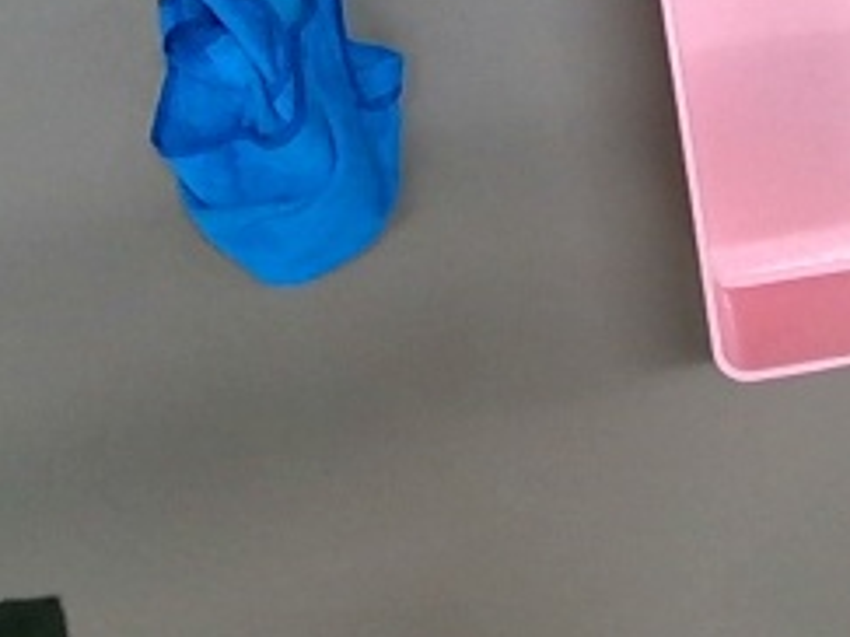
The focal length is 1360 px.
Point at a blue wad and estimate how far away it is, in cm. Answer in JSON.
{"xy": [278, 110], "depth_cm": 60.8}
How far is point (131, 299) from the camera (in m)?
0.659
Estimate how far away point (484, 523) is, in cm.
67.5
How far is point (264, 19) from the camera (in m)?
0.605
